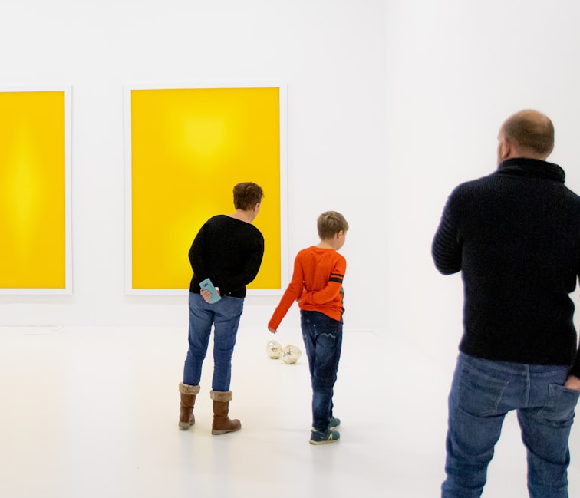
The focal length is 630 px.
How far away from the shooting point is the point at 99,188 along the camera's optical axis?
6.31 metres

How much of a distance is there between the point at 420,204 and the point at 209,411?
254 cm

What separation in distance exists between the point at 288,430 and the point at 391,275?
3.18m

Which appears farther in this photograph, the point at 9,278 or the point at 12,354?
the point at 9,278

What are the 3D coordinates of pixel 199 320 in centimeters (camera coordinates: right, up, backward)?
(-44, -35, -307)

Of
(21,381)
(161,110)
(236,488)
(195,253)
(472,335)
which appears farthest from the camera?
(161,110)

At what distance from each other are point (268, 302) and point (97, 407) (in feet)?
9.20

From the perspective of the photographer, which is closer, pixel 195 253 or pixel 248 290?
pixel 195 253

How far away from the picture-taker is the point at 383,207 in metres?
6.33

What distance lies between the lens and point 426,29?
16.1ft

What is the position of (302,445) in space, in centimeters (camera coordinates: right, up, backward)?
(6, -94, -306)

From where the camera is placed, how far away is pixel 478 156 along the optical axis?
12.7 ft

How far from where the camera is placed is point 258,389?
161 inches

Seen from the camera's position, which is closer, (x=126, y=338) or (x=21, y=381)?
(x=21, y=381)

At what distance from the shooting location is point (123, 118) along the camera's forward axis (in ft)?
20.5

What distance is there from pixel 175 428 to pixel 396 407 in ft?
4.25

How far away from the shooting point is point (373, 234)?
20.8 ft

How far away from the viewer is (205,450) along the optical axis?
298 centimetres

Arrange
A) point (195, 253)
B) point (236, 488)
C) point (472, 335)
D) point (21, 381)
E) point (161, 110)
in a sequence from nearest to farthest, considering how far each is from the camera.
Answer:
1. point (472, 335)
2. point (236, 488)
3. point (195, 253)
4. point (21, 381)
5. point (161, 110)

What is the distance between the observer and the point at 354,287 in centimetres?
631

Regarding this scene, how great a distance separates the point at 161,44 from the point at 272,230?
2213mm

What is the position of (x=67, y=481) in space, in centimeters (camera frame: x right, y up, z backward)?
(-92, -96, -262)

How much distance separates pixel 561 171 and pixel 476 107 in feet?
7.86
